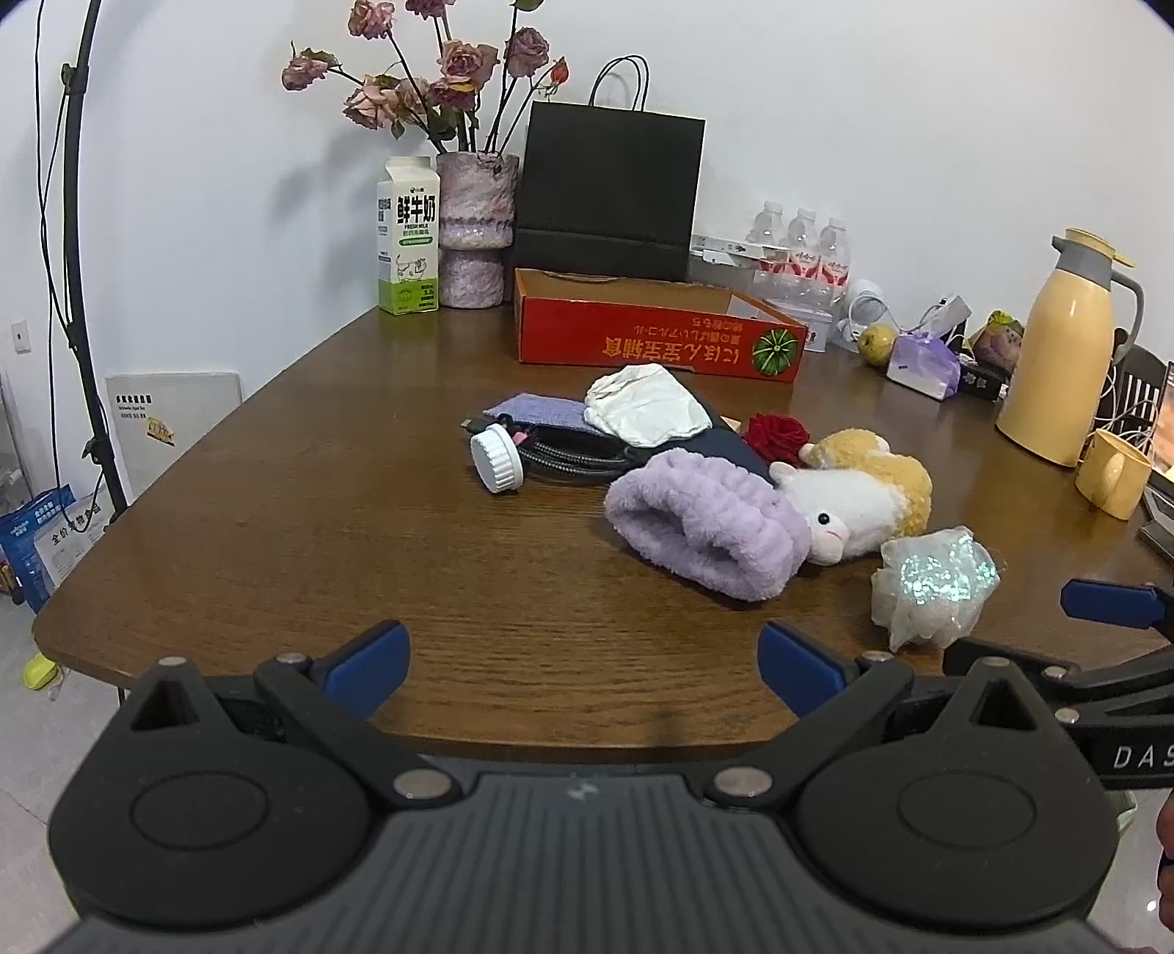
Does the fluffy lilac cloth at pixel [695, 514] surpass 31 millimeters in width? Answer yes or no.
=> yes
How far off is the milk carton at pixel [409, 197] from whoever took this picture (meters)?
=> 0.647 meters
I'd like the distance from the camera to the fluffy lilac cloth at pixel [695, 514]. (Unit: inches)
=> 9.6 inches
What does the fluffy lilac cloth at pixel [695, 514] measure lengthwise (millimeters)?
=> 98 millimeters
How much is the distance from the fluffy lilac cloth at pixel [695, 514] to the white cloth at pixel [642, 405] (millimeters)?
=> 143 millimeters
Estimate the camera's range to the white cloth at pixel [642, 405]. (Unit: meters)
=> 0.370 meters
